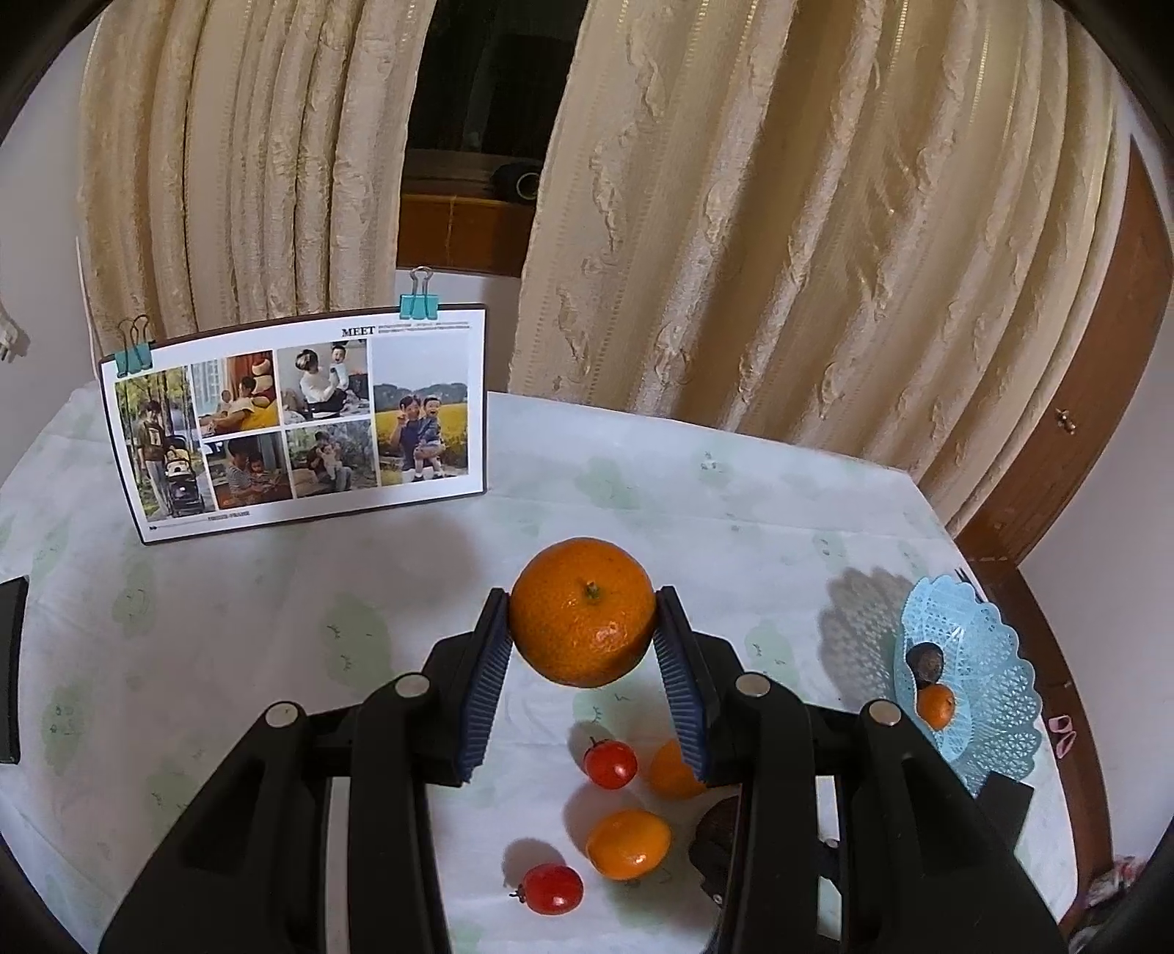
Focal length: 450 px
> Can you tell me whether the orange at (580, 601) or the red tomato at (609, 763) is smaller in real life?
the red tomato
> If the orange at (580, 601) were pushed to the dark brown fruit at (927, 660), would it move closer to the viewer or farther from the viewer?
farther
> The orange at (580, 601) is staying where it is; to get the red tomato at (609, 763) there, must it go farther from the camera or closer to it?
closer
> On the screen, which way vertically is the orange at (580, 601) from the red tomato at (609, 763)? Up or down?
up
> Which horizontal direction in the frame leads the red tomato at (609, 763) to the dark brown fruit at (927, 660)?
right
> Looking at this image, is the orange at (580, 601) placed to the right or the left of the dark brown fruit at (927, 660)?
left
